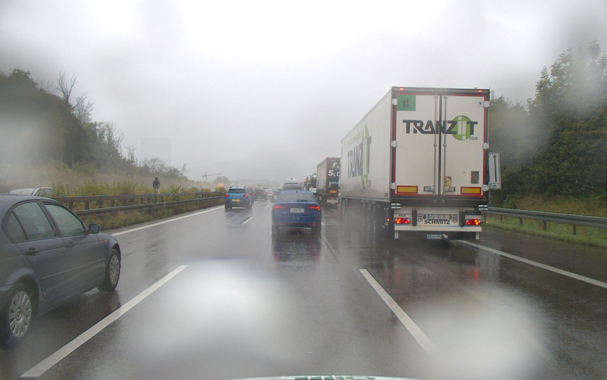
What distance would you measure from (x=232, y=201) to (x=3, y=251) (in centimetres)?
3149

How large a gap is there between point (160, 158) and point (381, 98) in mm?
20493

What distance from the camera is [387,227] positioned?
13232mm

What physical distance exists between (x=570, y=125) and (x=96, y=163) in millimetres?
25377

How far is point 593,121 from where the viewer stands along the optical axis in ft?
73.1

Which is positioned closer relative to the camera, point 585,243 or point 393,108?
point 393,108

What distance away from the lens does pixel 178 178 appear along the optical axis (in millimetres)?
30978

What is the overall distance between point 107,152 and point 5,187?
36.9m

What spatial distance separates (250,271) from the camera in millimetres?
9543

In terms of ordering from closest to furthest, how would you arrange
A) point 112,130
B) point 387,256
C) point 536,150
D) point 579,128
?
point 387,256 → point 579,128 → point 536,150 → point 112,130

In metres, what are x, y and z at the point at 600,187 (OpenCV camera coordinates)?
(13.04, 0.03, 22.78)

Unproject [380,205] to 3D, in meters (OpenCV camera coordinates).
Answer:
(1.87, 0.46, 13.35)

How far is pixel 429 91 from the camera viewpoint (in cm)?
1325

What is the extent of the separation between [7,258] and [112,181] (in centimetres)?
2685

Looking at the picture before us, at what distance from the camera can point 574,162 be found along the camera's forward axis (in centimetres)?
2371

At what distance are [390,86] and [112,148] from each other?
21.5 meters

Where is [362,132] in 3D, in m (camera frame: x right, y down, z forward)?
(1.41, -1.36, 13.30)

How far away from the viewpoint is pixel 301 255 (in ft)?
56.0

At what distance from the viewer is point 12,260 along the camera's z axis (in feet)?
14.8

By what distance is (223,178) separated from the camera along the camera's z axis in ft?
104

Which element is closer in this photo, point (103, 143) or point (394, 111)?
point (394, 111)

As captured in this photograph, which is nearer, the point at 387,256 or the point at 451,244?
the point at 387,256

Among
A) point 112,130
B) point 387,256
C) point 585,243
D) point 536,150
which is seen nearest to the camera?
point 387,256
